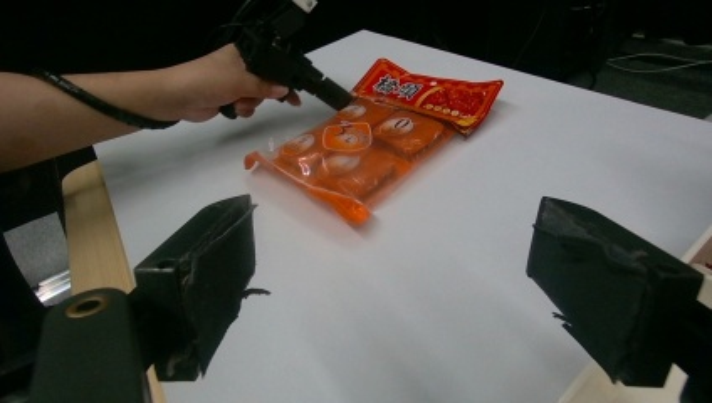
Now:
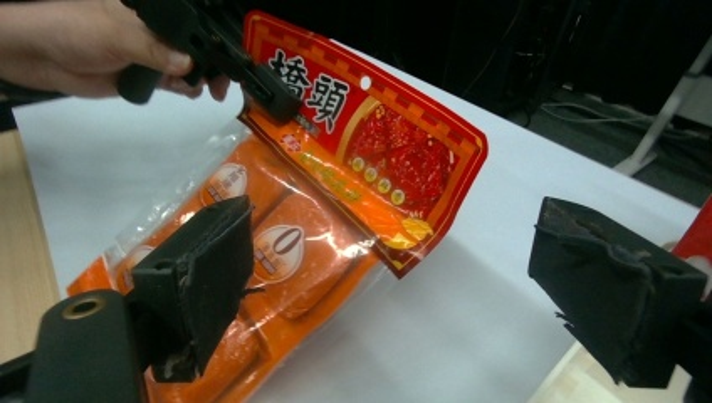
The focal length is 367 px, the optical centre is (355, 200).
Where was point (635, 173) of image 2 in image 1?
out of view
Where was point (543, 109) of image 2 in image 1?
[610, 65]
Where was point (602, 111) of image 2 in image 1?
[685, 55]
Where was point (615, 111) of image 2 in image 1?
[703, 53]
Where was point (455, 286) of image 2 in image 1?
[505, 261]
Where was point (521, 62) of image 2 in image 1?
[577, 18]
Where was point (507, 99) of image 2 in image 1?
[566, 61]
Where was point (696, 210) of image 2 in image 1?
out of view
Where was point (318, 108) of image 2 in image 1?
moved
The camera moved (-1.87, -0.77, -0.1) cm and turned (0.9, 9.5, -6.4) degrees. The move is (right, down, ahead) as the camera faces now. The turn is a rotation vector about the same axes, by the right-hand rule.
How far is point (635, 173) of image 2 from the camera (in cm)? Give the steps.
Match in image 1: out of view, so can't triangulate
Depth by eye ≈ 146.8 cm
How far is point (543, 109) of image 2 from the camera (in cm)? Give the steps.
Match in image 1: (610, 65)
Lens distortion: small
Without the rotation = (610, 65) rotated by (-0.9, -9.5, 6.4) degrees = (539, 107)
Disparity in x = 539 - 543 = -4 px, too small to triangulate
Depth by eye ≈ 186.5 cm
